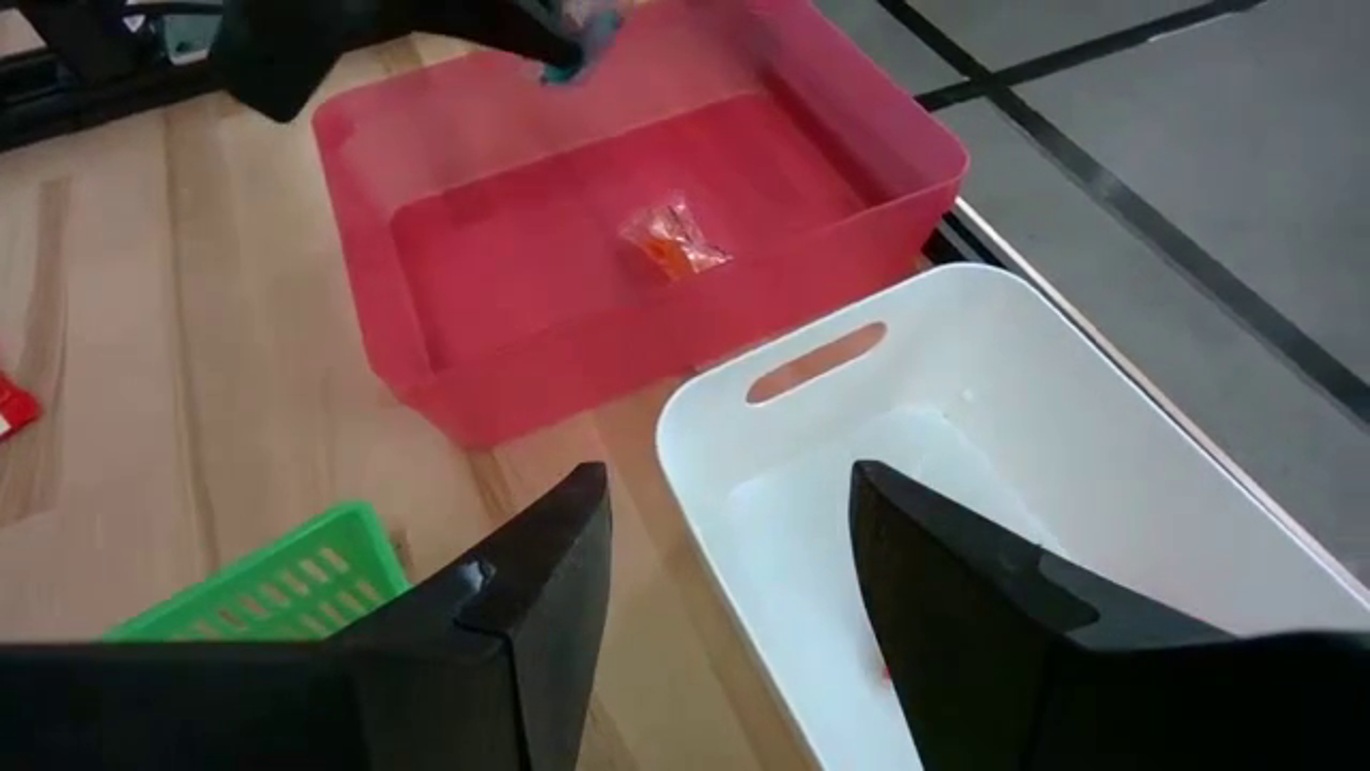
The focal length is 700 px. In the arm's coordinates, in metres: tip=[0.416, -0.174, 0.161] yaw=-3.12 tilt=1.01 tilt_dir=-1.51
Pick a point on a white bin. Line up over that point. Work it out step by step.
White bin: pixel (1007, 429)
Where the gripper would land: (742, 720)
Gap right in the image ≈ 0.106 m
Gap up in the image ≈ 0.096 m
Image right, in the arm's axes = (cos(yaw), sin(yaw)) = (cos(-3.12), sin(-3.12)) = (-1.000, -0.022)
Image up, in the arm's axes = (-sin(yaw), cos(yaw)) = (0.022, -1.000)
Move = gap right × image right + gap up × image up = 0.106 × (-1.000, -0.022) + 0.096 × (0.022, -1.000) = (-0.104, -0.098) m
Target = tip + move = (0.416, -0.174) + (-0.104, -0.098) = (0.312, -0.272) m
Distance to move = √((-0.104)² + (-0.098)²) = 0.143 m
Lined up before the move (within 0.02 m)? 0.143 ≥ 0.02, so no
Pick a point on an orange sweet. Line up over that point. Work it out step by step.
Orange sweet: pixel (668, 243)
Where the gripper would land: (742, 720)
Gap right in the image ≈ -0.026 m
Gap up in the image ≈ 0.208 m
Image right, in the arm's axes = (cos(yaw), sin(yaw)) = (cos(-3.12), sin(-3.12)) = (-1.000, -0.022)
Image up, in the arm's axes = (-sin(yaw), cos(yaw)) = (0.022, -1.000)
Move = gap right × image right + gap up × image up = -0.026 × (-1.000, -0.022) + 0.208 × (0.022, -1.000) = (0.031, -0.207) m
Target = tip + move = (0.416, -0.174) + (0.031, -0.207) = (0.447, -0.381) m
Distance to move = √(0.031² + (-0.207)²) = 0.209 m
Lined up before the move (within 0.02 m)? 0.209 ≥ 0.02, so no
